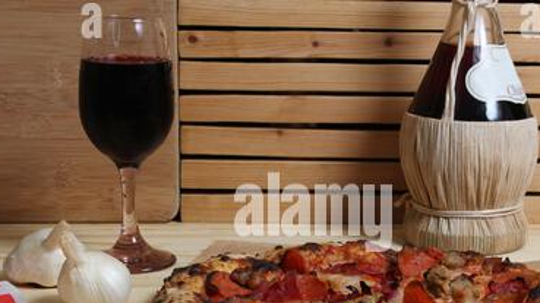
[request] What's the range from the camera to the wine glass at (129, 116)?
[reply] Roughly 119.6 centimetres.
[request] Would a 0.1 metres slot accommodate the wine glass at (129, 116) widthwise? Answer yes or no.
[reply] Yes.
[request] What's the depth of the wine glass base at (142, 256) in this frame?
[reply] The wine glass base at (142, 256) sits about 125.3 centimetres away.
